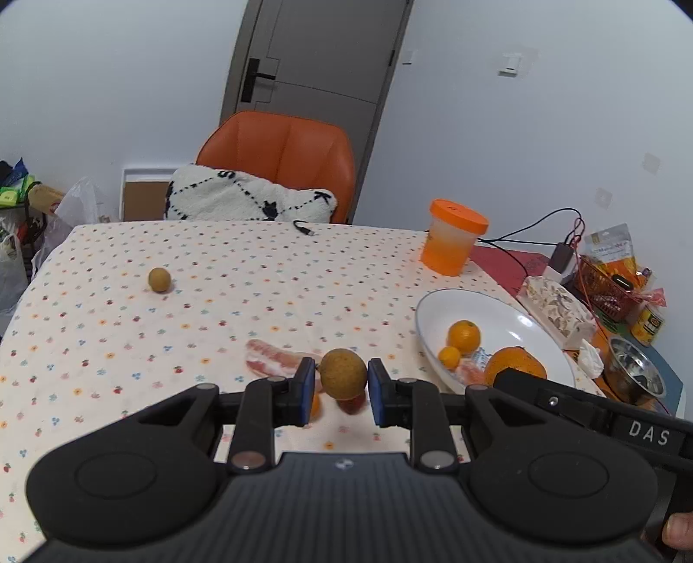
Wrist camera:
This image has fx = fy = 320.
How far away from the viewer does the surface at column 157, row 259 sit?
14.2 in.

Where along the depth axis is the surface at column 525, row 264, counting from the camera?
28.3 in.

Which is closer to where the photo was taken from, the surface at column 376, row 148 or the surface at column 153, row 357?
The surface at column 153, row 357.

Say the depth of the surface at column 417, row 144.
56.6 in.

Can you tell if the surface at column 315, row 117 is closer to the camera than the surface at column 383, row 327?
No.

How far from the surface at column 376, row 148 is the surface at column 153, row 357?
70.3 in.

